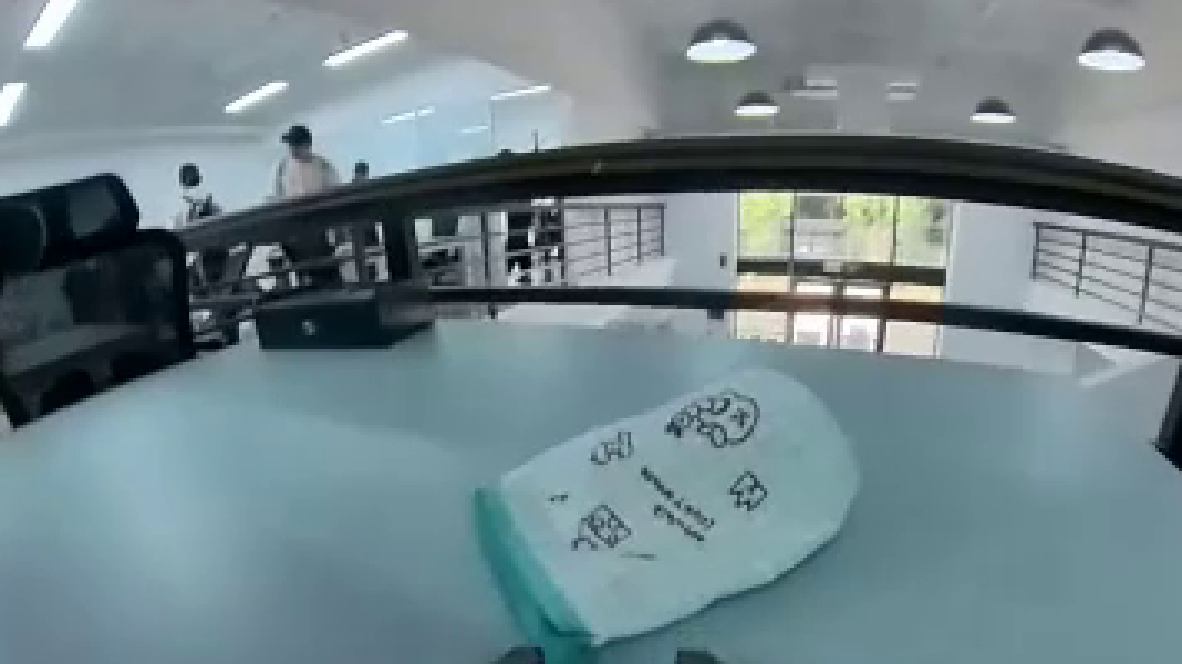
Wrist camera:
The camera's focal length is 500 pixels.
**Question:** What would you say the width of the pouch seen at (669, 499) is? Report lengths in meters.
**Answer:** 0.106

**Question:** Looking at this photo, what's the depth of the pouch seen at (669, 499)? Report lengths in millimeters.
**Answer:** 246

